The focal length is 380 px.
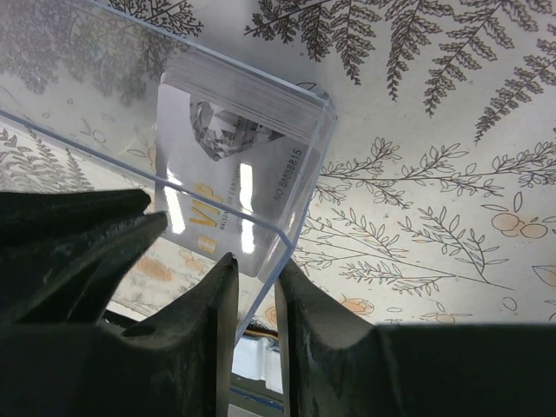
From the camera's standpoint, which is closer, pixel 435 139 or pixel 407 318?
pixel 435 139

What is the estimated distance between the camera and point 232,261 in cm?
13.7

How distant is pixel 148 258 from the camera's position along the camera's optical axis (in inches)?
10.19

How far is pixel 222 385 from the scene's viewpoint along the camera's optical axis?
9.8 cm

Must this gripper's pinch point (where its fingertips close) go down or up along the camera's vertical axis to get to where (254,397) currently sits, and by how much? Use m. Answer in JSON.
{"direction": "down", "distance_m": 0.189}

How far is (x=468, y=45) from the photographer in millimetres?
107

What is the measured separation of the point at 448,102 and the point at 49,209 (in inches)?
5.00

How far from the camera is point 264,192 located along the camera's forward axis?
0.443 ft

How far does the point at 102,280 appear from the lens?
128mm

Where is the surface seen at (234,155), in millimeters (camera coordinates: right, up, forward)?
(-15, 18, 127)

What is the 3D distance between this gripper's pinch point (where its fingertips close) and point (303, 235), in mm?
46

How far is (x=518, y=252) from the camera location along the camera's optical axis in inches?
6.07

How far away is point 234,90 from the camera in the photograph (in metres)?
0.120

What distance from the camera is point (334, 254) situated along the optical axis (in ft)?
0.628

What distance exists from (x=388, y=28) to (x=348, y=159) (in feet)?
0.164

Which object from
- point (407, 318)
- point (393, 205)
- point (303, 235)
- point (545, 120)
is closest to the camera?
point (545, 120)

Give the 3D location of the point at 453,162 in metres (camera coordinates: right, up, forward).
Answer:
(0.061, 0.016, 0.134)

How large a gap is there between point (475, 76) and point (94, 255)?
0.124 m

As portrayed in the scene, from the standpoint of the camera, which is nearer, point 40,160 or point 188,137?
point 188,137

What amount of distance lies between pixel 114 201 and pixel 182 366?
0.319 ft

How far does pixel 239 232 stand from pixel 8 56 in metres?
0.130

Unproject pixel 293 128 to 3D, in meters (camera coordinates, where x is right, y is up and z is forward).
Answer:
(0.005, 0.025, 0.119)

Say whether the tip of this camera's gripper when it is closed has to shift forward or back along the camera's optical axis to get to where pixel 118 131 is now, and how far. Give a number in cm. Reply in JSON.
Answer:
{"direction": "forward", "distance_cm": 2.5}

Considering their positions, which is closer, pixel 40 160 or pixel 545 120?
pixel 545 120

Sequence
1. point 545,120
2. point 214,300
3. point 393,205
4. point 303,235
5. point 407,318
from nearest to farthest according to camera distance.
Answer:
point 214,300
point 545,120
point 393,205
point 303,235
point 407,318

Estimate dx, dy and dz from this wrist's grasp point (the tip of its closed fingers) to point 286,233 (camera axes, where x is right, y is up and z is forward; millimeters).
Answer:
(12, 10, -1)
